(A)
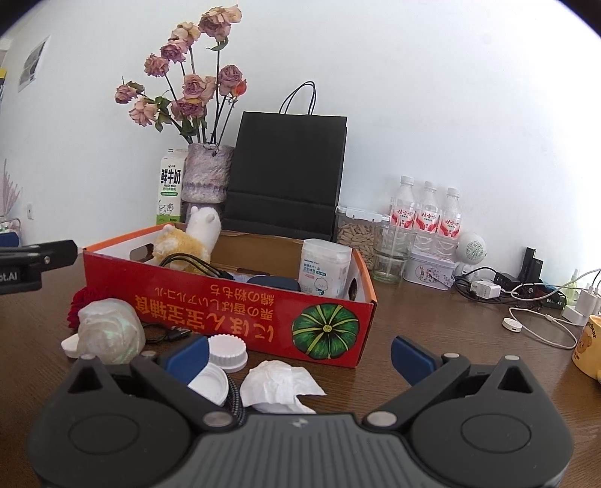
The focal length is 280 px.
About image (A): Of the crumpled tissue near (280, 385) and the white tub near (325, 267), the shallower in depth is the crumpled tissue.
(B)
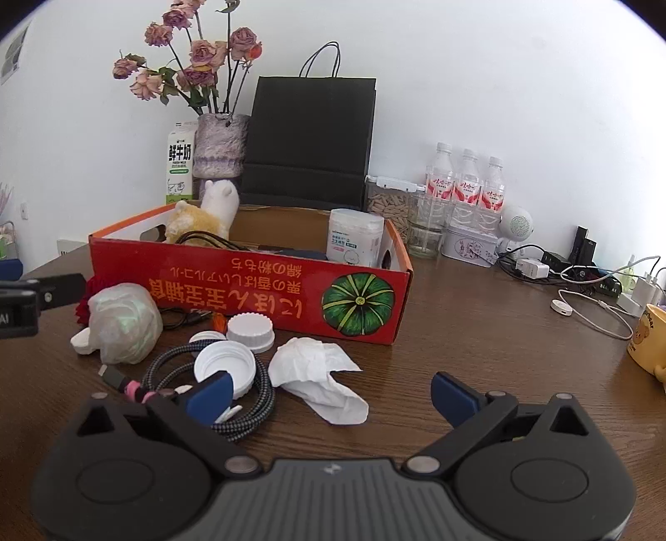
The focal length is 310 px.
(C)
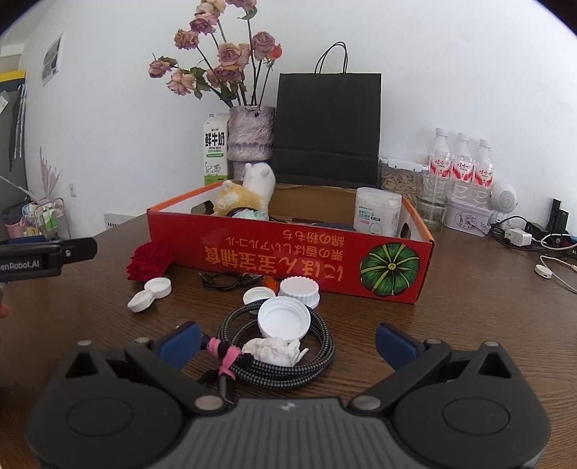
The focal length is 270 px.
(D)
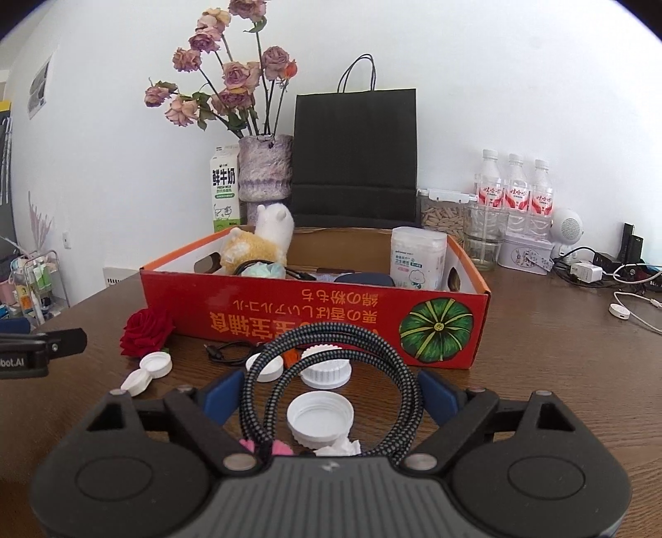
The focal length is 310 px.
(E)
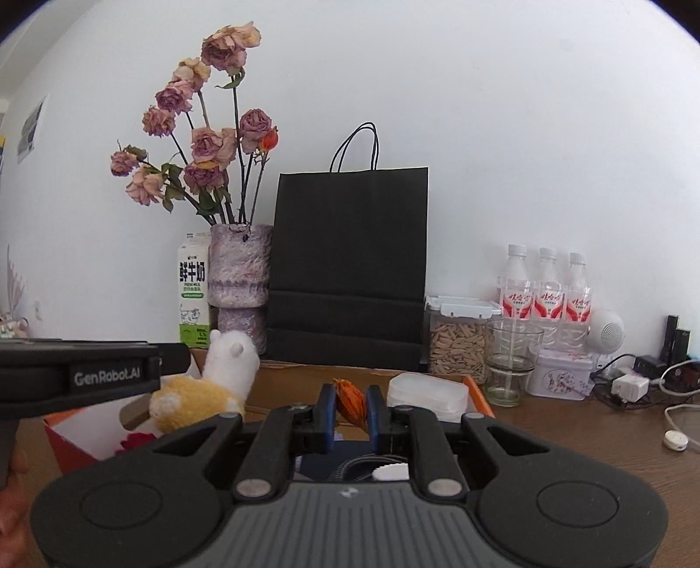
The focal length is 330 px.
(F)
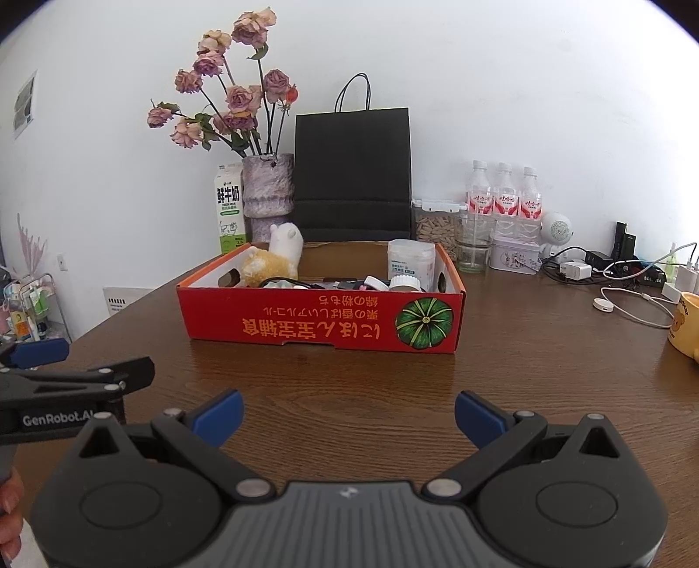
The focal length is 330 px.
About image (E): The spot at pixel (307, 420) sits 9.8 centimetres from the camera.
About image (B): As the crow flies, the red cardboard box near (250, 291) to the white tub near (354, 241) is 16.1 centimetres.
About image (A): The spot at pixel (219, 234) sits 42.4 centimetres from the camera.
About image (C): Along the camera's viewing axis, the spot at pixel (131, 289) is 26.4 centimetres out.
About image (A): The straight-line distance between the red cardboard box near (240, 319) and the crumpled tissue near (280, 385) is 8.4 centimetres.
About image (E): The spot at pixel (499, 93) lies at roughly 47.1 centimetres from the camera.
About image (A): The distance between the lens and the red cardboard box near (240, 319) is 24.7 centimetres.
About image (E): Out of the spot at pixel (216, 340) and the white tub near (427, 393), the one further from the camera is the spot at pixel (216, 340).
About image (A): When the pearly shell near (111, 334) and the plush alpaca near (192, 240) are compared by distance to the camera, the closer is the pearly shell.
